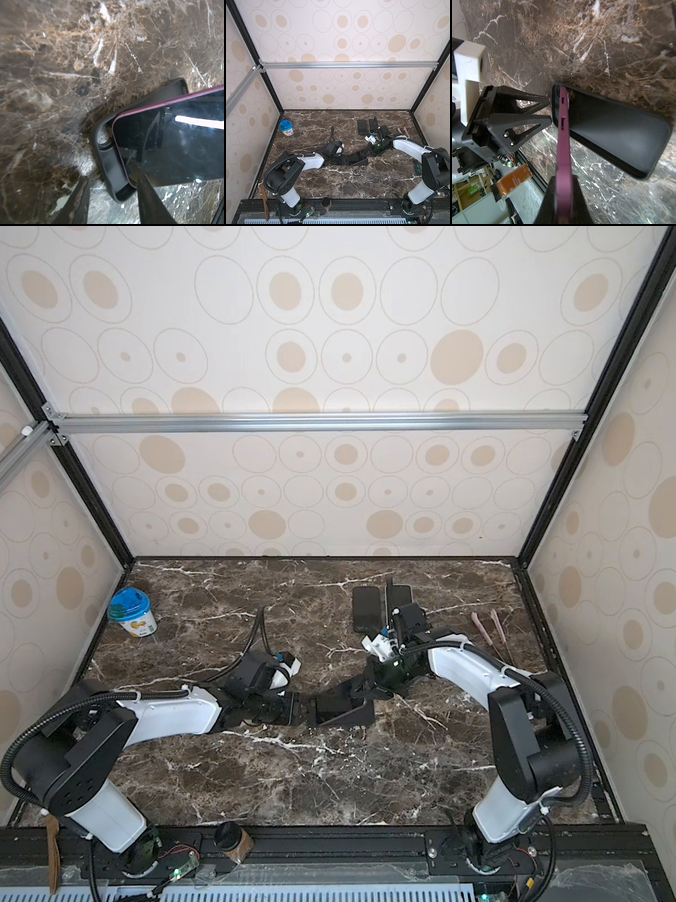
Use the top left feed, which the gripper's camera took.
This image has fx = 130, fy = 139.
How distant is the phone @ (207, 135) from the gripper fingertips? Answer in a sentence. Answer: The straight-line distance between the gripper tips and the phone @ (207, 135) is 78 millimetres.
